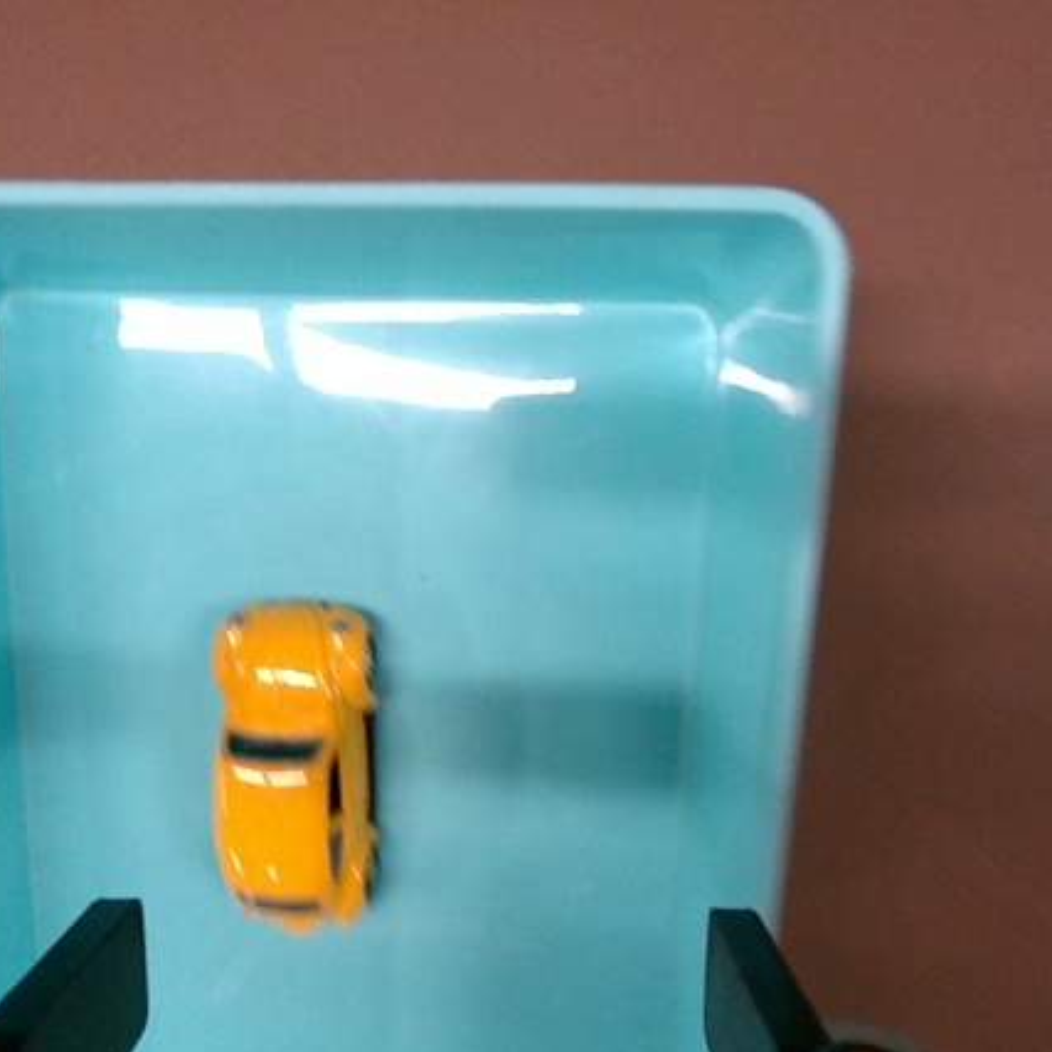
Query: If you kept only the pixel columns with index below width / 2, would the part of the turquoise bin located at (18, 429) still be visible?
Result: yes
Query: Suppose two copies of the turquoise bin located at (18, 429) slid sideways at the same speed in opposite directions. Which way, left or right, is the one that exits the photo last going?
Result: right
